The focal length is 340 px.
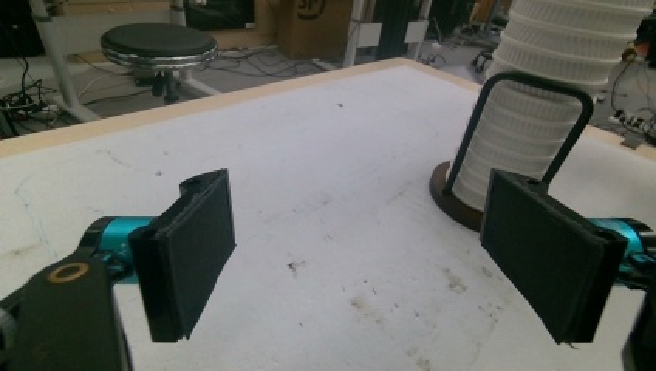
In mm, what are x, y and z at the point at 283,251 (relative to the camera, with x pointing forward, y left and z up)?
(246, 32, -48)

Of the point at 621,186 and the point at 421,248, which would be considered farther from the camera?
the point at 621,186

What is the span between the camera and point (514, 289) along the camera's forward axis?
24.2 centimetres

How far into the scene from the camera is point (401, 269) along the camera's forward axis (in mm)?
245

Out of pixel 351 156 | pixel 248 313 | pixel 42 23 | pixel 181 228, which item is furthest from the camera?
pixel 42 23

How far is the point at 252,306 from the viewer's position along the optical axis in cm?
20.6

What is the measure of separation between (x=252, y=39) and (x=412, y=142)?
258.5cm

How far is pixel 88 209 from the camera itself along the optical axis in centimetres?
25.5

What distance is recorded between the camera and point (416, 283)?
0.236m

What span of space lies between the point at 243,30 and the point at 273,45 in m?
0.284

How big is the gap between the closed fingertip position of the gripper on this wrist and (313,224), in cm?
16.1

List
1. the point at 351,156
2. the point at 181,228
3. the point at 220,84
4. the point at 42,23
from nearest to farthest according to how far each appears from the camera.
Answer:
the point at 181,228 < the point at 351,156 < the point at 42,23 < the point at 220,84

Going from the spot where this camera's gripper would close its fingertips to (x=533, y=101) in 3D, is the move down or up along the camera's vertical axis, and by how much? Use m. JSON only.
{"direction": "up", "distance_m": 0.066}

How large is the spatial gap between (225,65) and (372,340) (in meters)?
2.409

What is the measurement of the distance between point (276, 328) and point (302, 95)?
35.4cm

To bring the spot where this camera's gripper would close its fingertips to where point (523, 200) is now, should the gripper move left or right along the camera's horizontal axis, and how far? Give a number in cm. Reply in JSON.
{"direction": "right", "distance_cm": 3.9}

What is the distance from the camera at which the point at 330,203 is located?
29.5cm

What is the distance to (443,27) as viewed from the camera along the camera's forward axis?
335.6cm

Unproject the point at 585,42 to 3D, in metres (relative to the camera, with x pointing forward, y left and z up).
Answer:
(0.206, -0.159, 0.089)

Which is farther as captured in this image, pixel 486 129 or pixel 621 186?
pixel 621 186

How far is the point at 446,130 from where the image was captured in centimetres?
44.5

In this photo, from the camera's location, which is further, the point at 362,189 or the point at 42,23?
the point at 42,23

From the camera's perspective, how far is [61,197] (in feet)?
0.861

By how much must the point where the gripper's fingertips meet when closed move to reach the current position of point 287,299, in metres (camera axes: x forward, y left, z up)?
(0.100, 0.036, -0.065)

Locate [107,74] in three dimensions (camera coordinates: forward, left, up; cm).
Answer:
(195.3, 129.3, 64.8)

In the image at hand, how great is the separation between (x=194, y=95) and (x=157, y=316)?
1917 mm

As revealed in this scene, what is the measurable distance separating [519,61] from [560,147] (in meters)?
0.070
